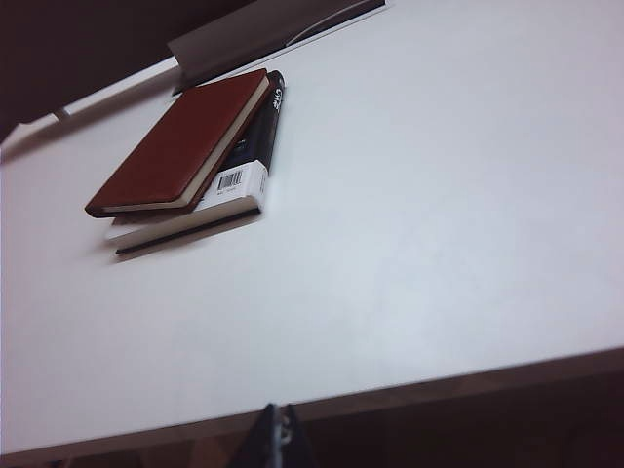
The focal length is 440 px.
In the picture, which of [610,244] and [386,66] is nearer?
[610,244]

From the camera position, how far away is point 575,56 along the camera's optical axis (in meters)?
0.381

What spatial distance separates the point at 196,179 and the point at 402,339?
0.259 metres

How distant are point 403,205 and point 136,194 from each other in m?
0.268

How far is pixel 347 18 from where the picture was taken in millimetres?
653

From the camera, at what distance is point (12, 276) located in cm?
54.0

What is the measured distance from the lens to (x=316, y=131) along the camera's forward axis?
473 mm

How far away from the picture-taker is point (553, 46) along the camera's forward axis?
1.326 feet

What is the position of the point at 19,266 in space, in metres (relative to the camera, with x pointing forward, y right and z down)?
(0.551, -0.370, 0.042)

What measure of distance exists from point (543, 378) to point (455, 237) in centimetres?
10.4

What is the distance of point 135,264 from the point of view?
44.5cm

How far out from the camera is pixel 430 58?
47.9 cm

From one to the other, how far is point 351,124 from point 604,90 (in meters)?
0.217

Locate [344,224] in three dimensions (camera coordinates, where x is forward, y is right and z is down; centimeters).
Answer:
(35.7, 2.2, -0.6)

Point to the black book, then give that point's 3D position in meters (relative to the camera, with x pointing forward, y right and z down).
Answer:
(239, 184), at (0.419, -0.074, -0.045)

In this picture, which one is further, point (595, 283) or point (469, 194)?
point (469, 194)

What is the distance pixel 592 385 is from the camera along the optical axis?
23.7cm

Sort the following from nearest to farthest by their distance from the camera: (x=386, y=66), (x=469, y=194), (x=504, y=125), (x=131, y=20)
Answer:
(x=469, y=194)
(x=504, y=125)
(x=386, y=66)
(x=131, y=20)

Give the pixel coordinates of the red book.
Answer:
[180, 144]
